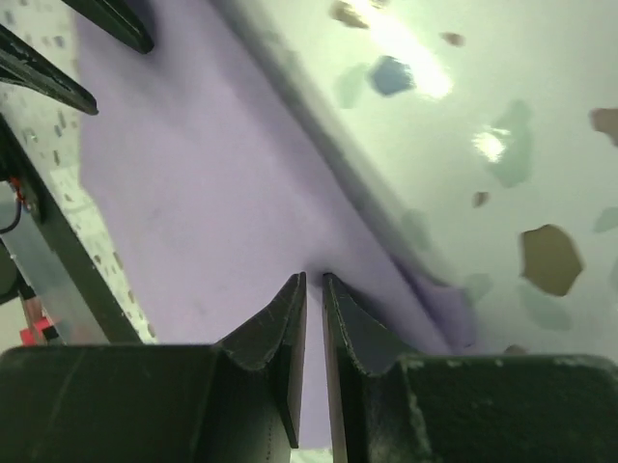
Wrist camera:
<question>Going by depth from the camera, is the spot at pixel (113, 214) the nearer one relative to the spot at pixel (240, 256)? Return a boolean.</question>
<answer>False</answer>
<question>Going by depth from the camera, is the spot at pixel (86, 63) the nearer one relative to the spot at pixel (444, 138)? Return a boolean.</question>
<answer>False</answer>
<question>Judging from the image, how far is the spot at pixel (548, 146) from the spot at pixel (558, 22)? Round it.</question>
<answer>The segment joining the spot at pixel (548, 146) and the spot at pixel (558, 22) has a length of 3 cm.</answer>
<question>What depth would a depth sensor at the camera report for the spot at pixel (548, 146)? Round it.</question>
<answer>Along the camera's viewing axis, the spot at pixel (548, 146) is 9 cm out.</answer>
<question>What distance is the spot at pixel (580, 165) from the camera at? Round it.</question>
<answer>The spot at pixel (580, 165) appears at a camera distance of 9 cm.</answer>
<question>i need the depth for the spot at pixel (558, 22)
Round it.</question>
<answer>The z-distance from the camera to the spot at pixel (558, 22) is 8 cm.</answer>
